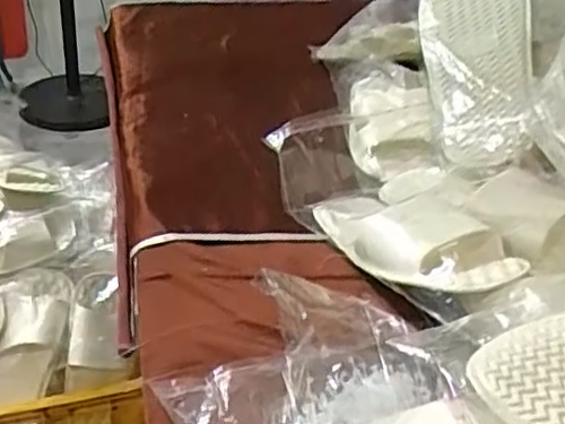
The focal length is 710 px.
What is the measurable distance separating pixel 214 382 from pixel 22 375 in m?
0.65

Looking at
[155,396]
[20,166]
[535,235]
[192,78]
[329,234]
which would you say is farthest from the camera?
[20,166]

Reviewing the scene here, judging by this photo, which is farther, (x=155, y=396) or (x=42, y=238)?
(x=42, y=238)

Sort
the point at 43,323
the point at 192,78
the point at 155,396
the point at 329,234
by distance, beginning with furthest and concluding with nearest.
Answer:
the point at 43,323 > the point at 192,78 > the point at 329,234 > the point at 155,396

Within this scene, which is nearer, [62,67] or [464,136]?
[464,136]

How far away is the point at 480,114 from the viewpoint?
726mm

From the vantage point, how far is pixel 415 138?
2.695 ft

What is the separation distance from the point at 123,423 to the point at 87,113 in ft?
4.96

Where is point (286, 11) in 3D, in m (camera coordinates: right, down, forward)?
(0.003, -0.346, 1.256)

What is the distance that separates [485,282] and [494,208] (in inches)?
3.82

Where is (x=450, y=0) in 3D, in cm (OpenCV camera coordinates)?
(17.5, -22.4, 79.8)

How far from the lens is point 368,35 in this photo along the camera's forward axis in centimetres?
95.0

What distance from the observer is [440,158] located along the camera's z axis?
73.3 cm

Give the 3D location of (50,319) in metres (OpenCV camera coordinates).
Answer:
(-0.345, 0.160, 1.009)

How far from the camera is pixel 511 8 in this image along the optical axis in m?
0.77

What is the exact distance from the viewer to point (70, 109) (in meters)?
2.39

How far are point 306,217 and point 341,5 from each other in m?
0.62

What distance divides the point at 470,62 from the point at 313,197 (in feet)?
0.70

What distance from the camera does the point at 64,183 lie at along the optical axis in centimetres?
119.6

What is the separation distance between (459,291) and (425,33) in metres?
0.34

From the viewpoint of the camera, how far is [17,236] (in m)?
1.04

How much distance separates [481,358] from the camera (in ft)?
1.47
